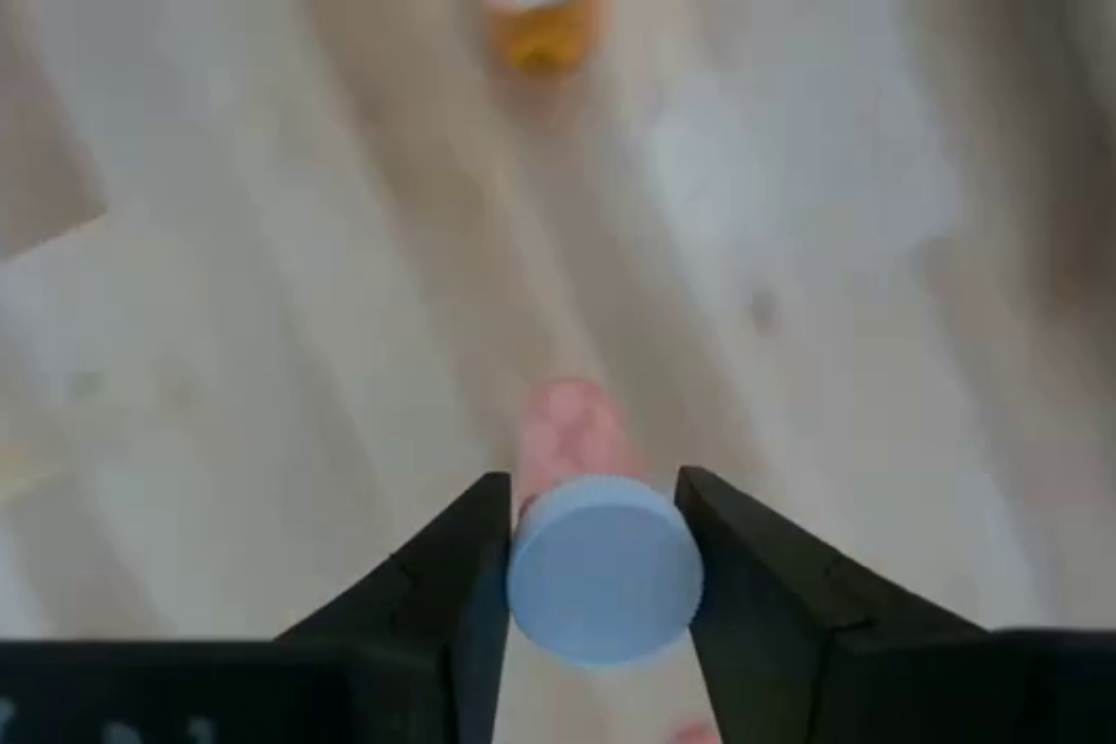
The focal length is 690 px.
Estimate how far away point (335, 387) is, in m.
0.233
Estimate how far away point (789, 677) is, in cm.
6.9
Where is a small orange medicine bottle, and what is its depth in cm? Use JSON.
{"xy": [542, 30], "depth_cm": 21.6}
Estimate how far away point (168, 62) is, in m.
0.224
